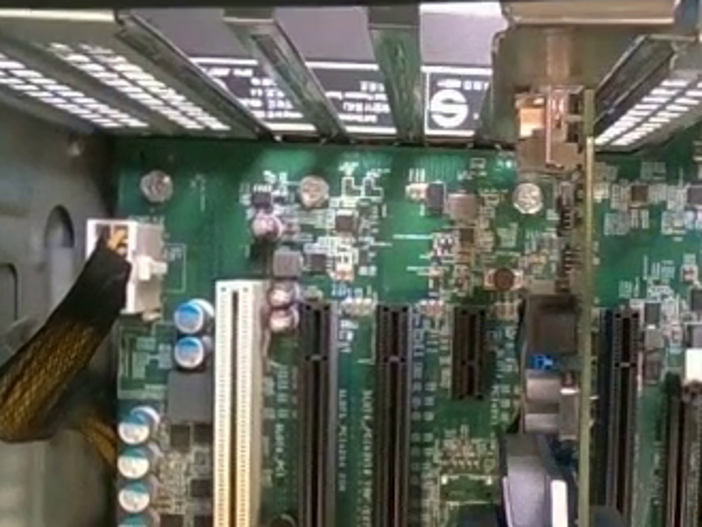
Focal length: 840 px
### Find the distance between the surface at (410,291) and the camera. Use cm.
It's roughly 23.0 cm from the lens.

### The surface at (267,461) or the surface at (205,16), farther from camera?
the surface at (267,461)

### please estimate depth for the surface at (178,233)
Use cm.
23.7 cm.

### Estimate the distance between the camera and the surface at (141,97). Use cm.
It's about 18.2 cm away.

### How far away does the surface at (615,457) sit from the point where this was shot (cm)?
Estimated at 21.7 cm.

### I want to know how far the surface at (615,457) is from the surface at (178,233). Use cm.
Looks like 13.3 cm.

